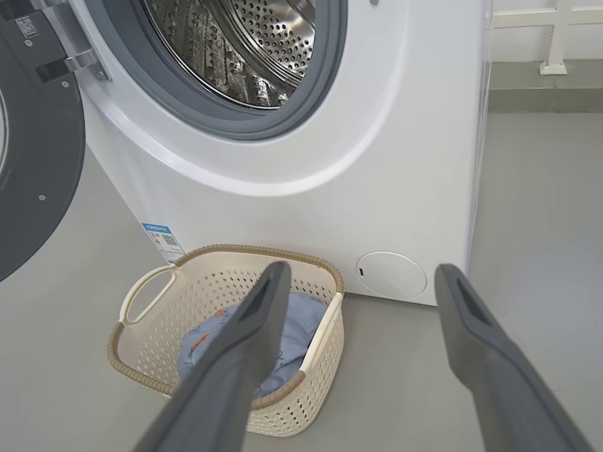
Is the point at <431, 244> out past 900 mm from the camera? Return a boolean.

false

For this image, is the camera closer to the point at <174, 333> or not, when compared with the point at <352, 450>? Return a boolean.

false

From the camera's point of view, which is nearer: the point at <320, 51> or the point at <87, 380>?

It looks like the point at <320, 51> is nearer.

